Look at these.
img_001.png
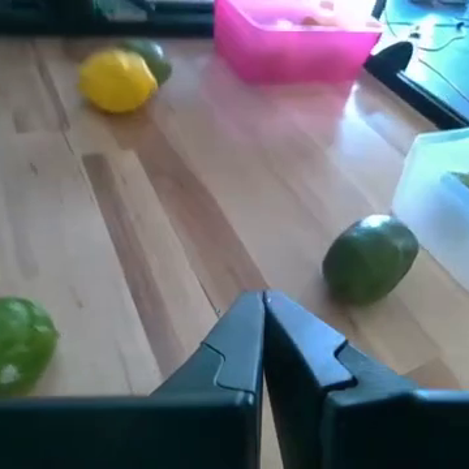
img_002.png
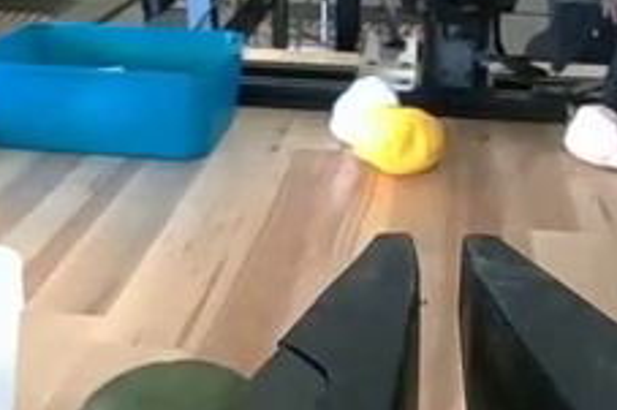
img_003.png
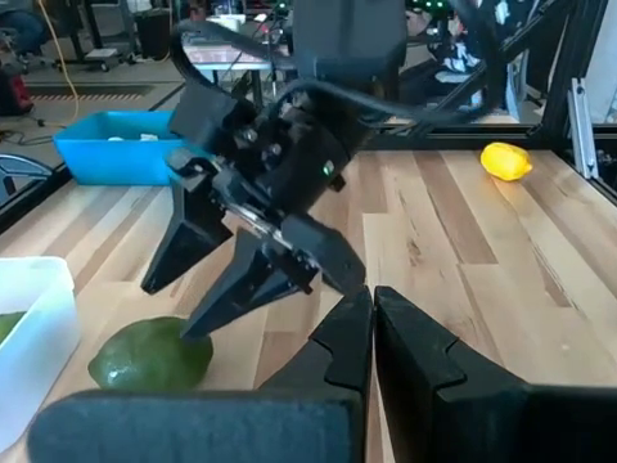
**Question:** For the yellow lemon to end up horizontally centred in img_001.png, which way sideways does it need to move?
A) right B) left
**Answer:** A) right

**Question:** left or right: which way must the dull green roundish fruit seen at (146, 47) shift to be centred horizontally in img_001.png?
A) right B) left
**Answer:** A) right

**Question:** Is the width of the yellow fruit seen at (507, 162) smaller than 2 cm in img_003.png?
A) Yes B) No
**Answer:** B) No

